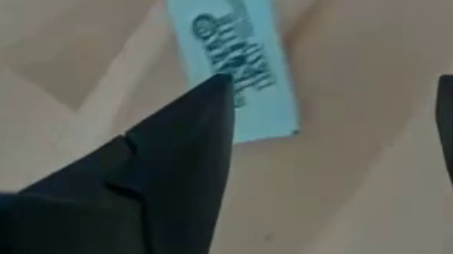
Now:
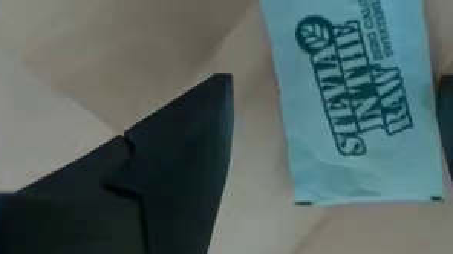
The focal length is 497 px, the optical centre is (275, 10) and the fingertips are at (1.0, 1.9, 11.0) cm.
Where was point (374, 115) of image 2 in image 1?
[246, 77]
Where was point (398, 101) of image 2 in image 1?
[262, 66]
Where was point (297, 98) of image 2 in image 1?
[199, 71]
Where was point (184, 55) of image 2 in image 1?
[110, 44]
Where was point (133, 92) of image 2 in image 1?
[78, 74]
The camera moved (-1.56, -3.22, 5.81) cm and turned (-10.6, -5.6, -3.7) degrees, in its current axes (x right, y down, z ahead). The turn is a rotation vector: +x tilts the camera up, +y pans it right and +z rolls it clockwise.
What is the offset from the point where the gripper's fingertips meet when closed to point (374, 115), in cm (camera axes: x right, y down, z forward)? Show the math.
Match in image 1: (246, 77)
Lens distortion: small
Corrected for the turn = (246, 77) rotated by (10.6, 5.6, 3.7) degrees = (293, -16)
Shift in y = -16 − 115 = -131 px
Pixels from centre = -16 − 10 = -26 px
Depth = (focal length × move down − pixels from centre × move ahead) ÷ shift = (497 × (-3.22) − (-26) × 5.81) ÷ (-131) = (-1600.34 − (-151.06)) ÷ (-131) = -1449.28 ÷ (-131) = 11.1 cm
Right of the camera = (x − centre x) × depth ÷ focal length = (374 − 275) × 11.1 ÷ 497 = 2.2 cm
Down from the camera = (y − centre y) × depth ÷ focal length = (115 − 10) × 11.1 ÷ 497 = 2.3 cm
Offset = (right, down, depth) − fingertips = (2.2, 2.3, 11.1) − (1.0, 1.9, 11.0) = (1.2, 0.4, 0.1) cm
Would the fingertips close on that exact spot? yes
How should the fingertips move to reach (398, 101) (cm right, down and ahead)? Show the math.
Match in image 1: (262, 66)
Lens distortion: small
Corrected for the turn = (262, 66) rotated by (10.6, 5.6, 3.7) degrees = (310, -26)
Shift in y = -26 − 101 = -127 px
Pixels from centre = -26 − 10 = -36 px
Depth = (focal length × move down − pixels from centre × move ahead) ÷ shift = (497 × (-3.22) − (-36) × 5.81) ÷ (-127) = (-1600.34 − (-209.16)) ÷ (-127) = -1391.18 ÷ (-127) = 11.0 cm
Right of the camera = (x − centre x) × depth ÷ focal length = (398 − 275) × 11.0 ÷ 497 = 2.7 cm
Down from the camera = (y − centre y) × depth ÷ focal length = (101 − 10) × 11.0 ÷ 497 = 2.0 cm
Offset = (right, down, depth) − fingertips = (2.7, 2.0, 11.0) − (1.0, 1.9, 11.0) = (1.7, 0.1, 0.0) cm
Would the fingertips close on that exact spot? yes
